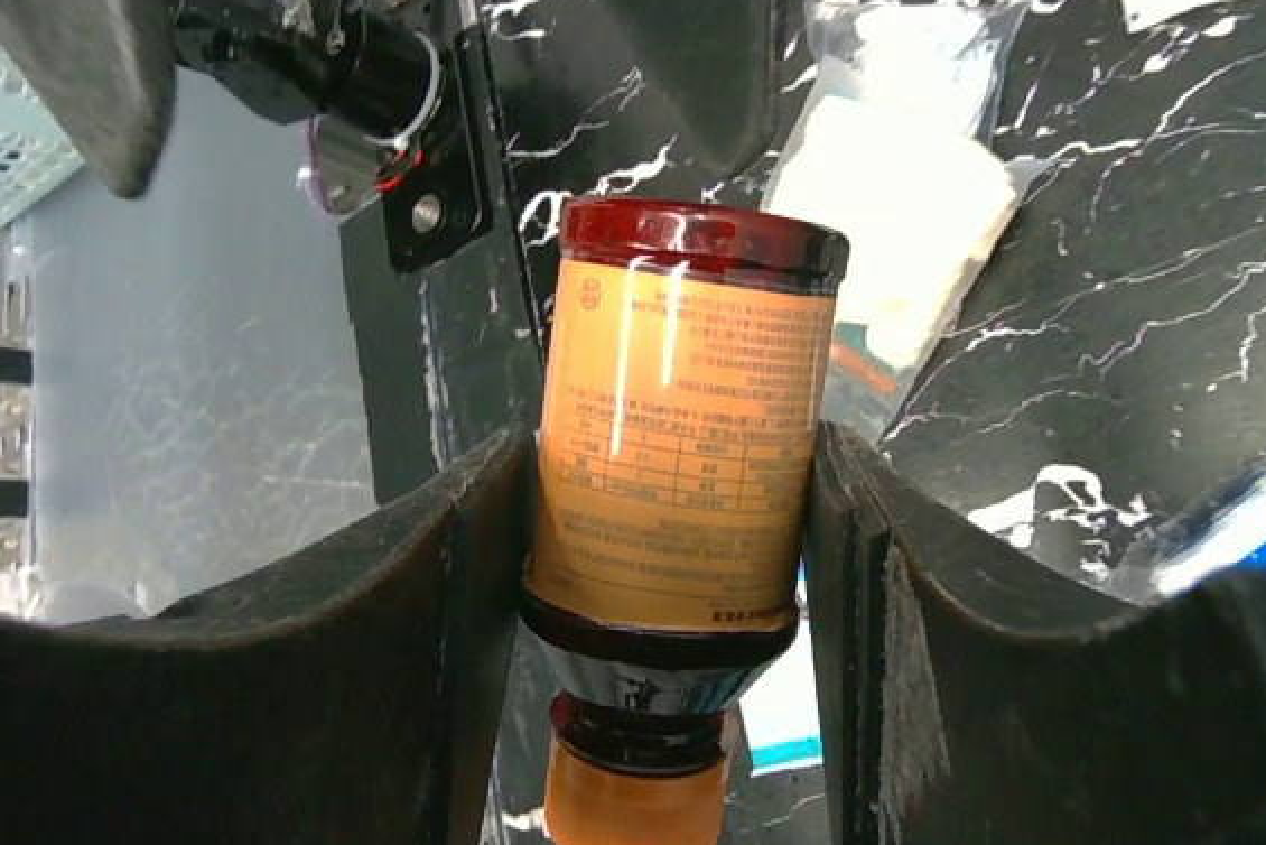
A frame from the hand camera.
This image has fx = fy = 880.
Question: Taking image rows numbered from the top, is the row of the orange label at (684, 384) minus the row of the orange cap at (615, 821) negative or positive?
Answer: negative

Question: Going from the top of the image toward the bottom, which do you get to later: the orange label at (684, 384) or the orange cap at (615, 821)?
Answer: the orange cap

